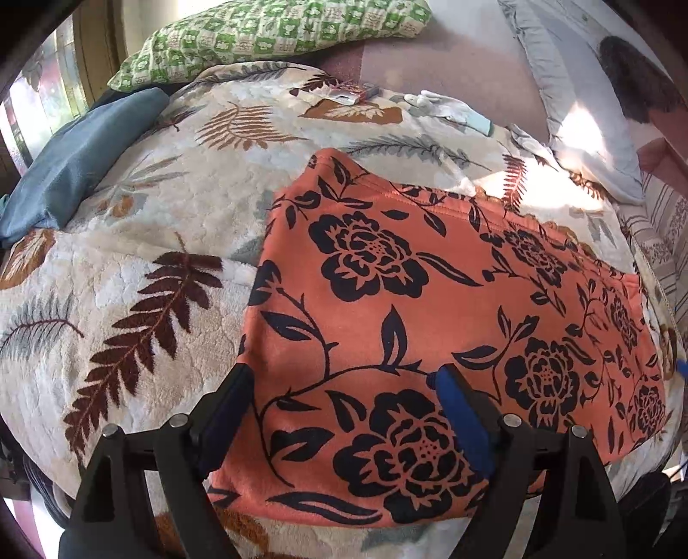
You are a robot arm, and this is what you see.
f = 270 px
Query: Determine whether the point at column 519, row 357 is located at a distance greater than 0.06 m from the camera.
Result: yes
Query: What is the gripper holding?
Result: Nothing clearly gripped; its fingers are over the patterned fabric.
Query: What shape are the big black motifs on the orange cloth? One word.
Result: Flowers
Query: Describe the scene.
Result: A piece of printed cloth is spread out on a soft, patterned blanket, with two dark gripper fingers reaching in from the bottom. Pillows and other folded or crumpled fabrics lie around the edges. Bright sunlight falls on the right side.
